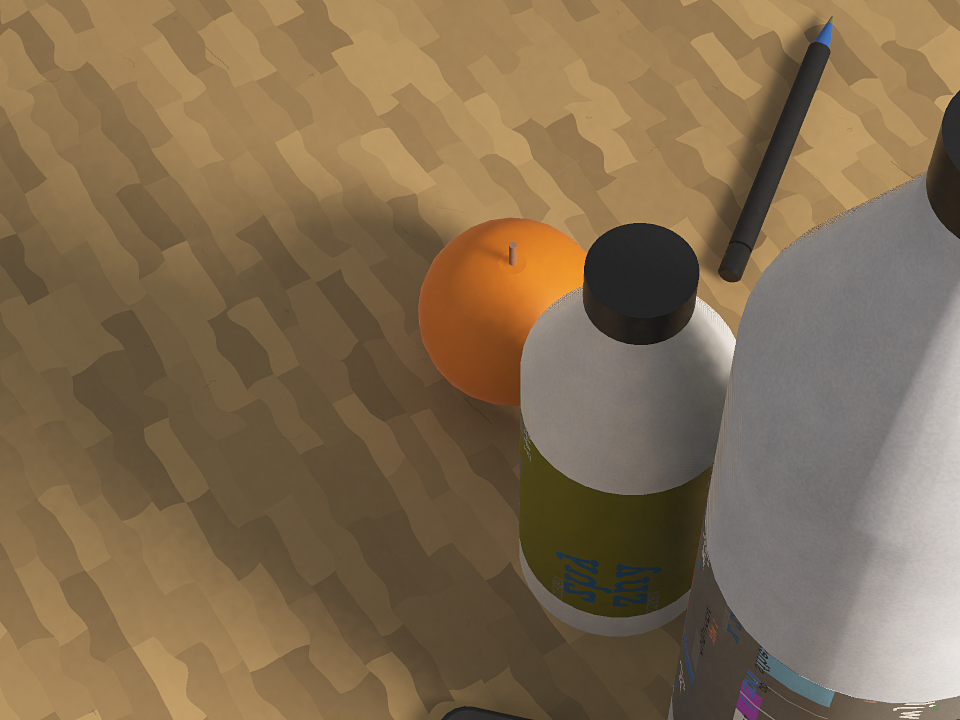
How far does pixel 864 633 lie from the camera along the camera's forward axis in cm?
43.4

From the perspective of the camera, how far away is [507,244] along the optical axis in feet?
2.131

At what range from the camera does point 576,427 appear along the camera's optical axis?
54.2cm

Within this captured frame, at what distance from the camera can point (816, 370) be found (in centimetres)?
39.5

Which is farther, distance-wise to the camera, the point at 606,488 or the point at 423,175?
the point at 423,175

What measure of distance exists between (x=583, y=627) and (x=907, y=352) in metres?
0.278

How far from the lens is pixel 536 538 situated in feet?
2.004

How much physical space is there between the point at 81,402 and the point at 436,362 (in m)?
0.127

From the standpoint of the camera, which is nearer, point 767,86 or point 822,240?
point 822,240

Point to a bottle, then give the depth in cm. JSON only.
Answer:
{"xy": [621, 435], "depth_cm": 53.8}

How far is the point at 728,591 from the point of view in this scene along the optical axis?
0.471 metres

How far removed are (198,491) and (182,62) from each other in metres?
0.188

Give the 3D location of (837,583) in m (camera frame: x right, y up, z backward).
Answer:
(0.076, -0.047, -0.421)

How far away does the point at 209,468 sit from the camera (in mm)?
673

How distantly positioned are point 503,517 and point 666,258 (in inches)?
6.66

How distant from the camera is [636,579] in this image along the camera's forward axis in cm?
60.3

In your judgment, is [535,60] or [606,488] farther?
[535,60]

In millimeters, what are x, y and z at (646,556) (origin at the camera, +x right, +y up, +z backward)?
(49, -58, -590)
